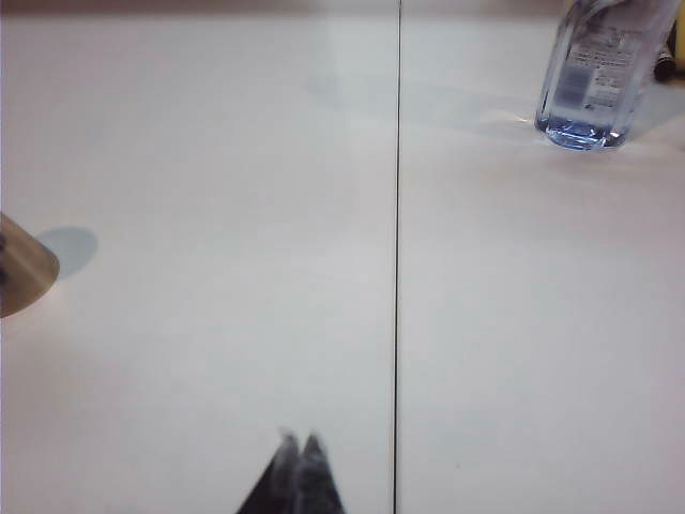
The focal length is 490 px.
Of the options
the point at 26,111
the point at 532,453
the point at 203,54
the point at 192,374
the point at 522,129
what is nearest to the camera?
the point at 532,453

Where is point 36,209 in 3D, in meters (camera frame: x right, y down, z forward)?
(-0.190, -0.028, 0.298)

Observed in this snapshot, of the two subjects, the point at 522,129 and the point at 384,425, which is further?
the point at 522,129

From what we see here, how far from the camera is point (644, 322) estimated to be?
0.226 metres

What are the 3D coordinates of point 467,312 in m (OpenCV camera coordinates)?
(0.057, 0.027, 0.233)

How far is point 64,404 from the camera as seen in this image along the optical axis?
0.203 meters

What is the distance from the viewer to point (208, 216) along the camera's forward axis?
28.9 cm

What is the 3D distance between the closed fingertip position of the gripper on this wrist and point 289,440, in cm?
10.2

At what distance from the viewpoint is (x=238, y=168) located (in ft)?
1.061

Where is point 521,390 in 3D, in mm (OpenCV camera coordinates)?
(72, 56, 203)

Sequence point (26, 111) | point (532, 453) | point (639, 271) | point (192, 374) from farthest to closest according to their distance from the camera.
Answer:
1. point (26, 111)
2. point (639, 271)
3. point (192, 374)
4. point (532, 453)

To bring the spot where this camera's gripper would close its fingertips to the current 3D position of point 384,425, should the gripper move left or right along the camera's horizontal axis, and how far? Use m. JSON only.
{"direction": "right", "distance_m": 0.023}

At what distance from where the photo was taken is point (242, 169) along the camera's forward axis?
32.3 cm

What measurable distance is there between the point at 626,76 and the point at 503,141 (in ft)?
0.264

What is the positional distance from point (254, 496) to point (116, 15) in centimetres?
55.5

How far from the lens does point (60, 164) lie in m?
0.333

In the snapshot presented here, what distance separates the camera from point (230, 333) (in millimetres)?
227

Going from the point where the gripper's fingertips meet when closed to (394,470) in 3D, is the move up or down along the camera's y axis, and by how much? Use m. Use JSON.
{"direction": "down", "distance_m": 0.042}

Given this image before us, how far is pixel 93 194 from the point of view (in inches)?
12.10

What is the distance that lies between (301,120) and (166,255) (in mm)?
157

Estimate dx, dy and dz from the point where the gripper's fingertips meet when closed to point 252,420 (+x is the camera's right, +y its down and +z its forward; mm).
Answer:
(-30, 29, 100)

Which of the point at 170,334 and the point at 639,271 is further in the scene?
the point at 639,271

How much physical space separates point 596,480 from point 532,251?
4.70 inches

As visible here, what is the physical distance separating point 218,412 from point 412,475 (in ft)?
0.264

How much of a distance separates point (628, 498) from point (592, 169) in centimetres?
20.7

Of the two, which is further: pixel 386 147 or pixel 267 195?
pixel 386 147

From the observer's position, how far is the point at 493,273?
0.250 metres
